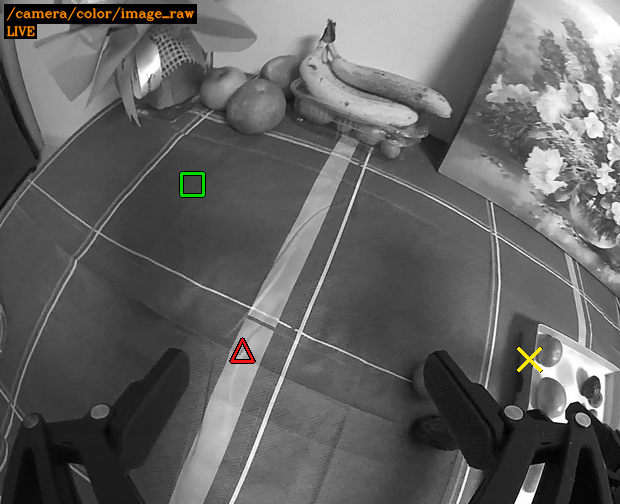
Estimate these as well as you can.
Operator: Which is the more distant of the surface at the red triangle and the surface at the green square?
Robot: The surface at the green square.
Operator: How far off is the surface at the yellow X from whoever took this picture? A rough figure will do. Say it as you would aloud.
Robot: Twenty-three centimetres.
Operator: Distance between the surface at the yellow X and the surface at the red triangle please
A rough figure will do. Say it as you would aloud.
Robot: Thirty centimetres.
